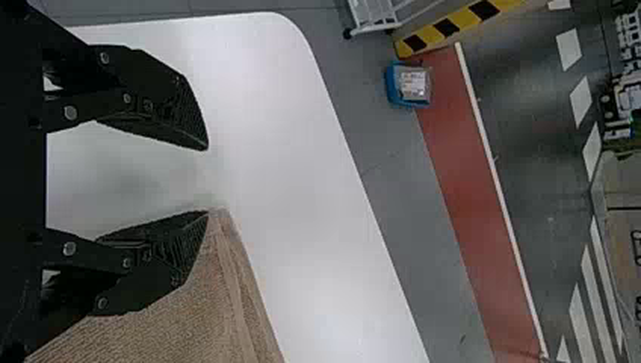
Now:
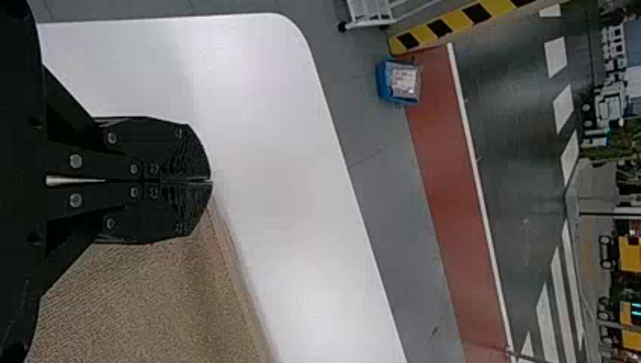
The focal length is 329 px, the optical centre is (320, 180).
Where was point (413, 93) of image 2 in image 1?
[423, 94]
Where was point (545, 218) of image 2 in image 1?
[570, 215]
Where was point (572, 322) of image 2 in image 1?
[609, 325]
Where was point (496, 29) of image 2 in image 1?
[505, 25]
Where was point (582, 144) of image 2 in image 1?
[604, 136]
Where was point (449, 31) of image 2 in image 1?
[457, 29]
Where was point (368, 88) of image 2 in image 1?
[377, 93]
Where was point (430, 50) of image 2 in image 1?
[437, 51]
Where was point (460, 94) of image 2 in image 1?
[472, 94]
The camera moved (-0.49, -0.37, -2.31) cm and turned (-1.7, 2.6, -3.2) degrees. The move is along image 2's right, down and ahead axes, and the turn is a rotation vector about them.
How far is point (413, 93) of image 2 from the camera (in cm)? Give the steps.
In image 1: (423, 94)
Lens distortion: small
Without the rotation = (423, 94) rotated by (1.7, -2.6, 3.2) degrees = (412, 90)
Disparity in y = 90 - 93 = -3 px, too small to triangulate
Estimated depth ≈ 183.1 cm
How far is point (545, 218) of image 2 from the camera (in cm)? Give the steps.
In image 1: (570, 215)
Lens distortion: small
Without the rotation = (570, 215) rotated by (1.7, -2.6, 3.2) degrees = (545, 217)
Disparity in y = 217 - 218 = -1 px, too small to triangulate
Estimated depth ≈ 432.5 cm
